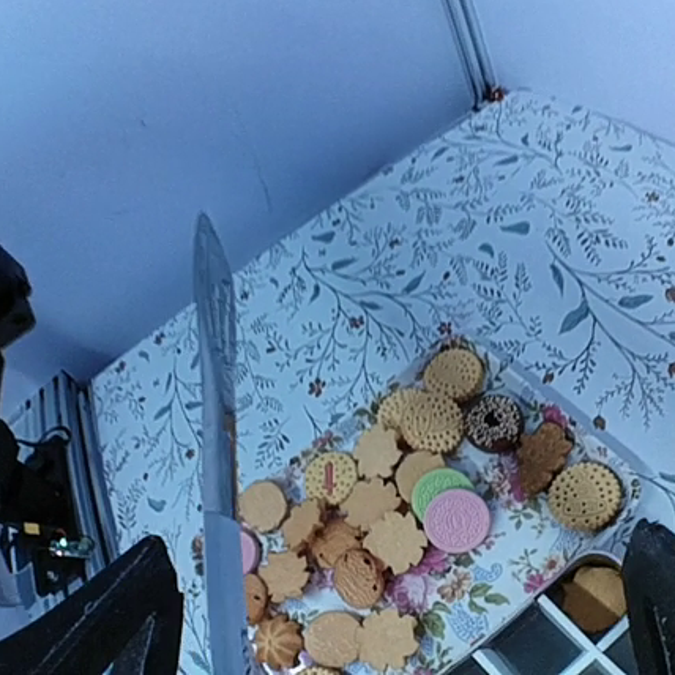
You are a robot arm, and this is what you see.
- To center the gripper on the tray seen at (462, 596), go left or right?
= right
- Along the gripper's pointing direction, would the golden cookie seen at (262, 500) lie beyond a 0.5 m advance? (yes/no)
= no
- Relative to my gripper, is the golden cookie seen at (262, 500) on the left or the right?
= left
- fingertips to the tray seen at (462, 596), forward component along the tool axis only? Report lengths in meters.
= 0.135
- In the gripper frame, how far must I translate up or down so I'm aligned with the tray seen at (462, 596)? Report lengths in meters. Count down as positive.
= 0.223
